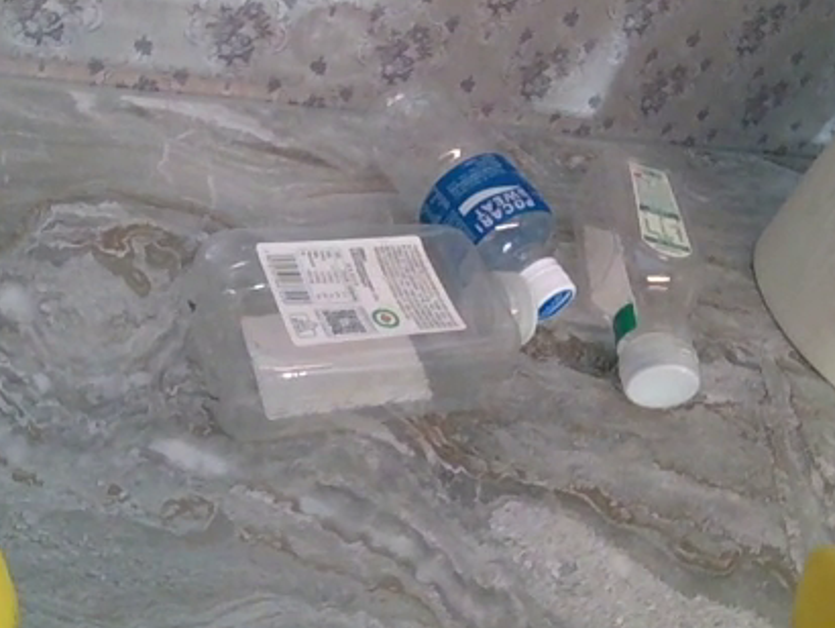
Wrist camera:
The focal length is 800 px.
Toward the blue-capped bottle @ (447, 168), does the white-labelled bottle @ (640, 282) need to move up or down in the image?

Up.

In which horizontal direction in the image should the gripper be moved to increase its clearance from the blue-capped bottle @ (447, 168)?

Left.

are my fingertips left of the white-labelled bottle @ (640, 282)? (Y/N)

Y.

Does moving the gripper forward 6 in result in the fingertips passing the white-labelled bottle @ (640, 282)? (Y/N)

N.

